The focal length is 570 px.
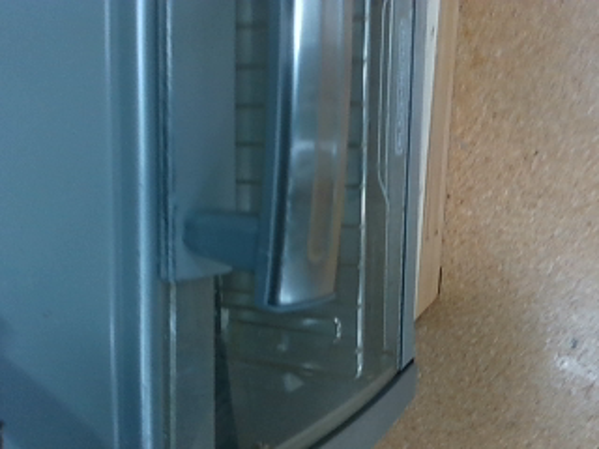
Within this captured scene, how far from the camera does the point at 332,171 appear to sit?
0.131 meters

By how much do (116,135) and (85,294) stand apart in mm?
47

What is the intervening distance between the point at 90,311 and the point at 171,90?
6.7 cm

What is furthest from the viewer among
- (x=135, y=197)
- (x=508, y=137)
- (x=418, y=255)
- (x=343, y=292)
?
(x=508, y=137)

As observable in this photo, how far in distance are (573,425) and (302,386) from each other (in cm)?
19.4

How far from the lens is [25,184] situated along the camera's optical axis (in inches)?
6.71

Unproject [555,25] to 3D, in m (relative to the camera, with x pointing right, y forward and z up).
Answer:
(0.142, 0.334, 0.115)

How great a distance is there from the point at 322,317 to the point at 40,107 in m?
0.159

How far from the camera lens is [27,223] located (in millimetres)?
172

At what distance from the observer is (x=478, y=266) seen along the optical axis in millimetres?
363

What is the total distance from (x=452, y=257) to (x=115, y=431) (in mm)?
254

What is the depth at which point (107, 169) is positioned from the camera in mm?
159

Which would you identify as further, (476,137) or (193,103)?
(476,137)

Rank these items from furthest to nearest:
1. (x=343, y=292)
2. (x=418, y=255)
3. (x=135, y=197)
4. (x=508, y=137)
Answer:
(x=508, y=137) > (x=418, y=255) > (x=343, y=292) > (x=135, y=197)

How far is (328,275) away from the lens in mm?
138

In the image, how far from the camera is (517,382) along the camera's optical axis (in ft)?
1.181

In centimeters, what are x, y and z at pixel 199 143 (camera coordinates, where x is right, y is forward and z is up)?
(-3.1, 16.0, 2.3)

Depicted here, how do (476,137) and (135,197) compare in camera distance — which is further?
(476,137)

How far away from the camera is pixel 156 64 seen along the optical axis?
0.155m

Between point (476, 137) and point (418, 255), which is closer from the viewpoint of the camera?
point (418, 255)

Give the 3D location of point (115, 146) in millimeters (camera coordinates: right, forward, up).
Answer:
(-53, 157, 21)

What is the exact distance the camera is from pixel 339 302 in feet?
0.879

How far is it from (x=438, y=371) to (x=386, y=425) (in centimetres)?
12.2
